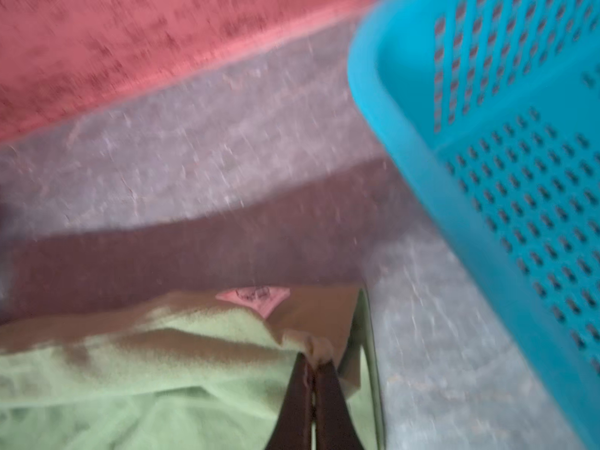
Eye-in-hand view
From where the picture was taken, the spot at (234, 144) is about 25.5 centimeters away.
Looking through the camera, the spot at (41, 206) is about 34.4 centimeters away.
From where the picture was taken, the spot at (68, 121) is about 35.6 centimeters away.
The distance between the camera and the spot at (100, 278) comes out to 28.7 centimeters.
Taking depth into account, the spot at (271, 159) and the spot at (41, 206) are 33.3 centimeters apart.
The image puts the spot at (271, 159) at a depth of 23.8 centimeters.
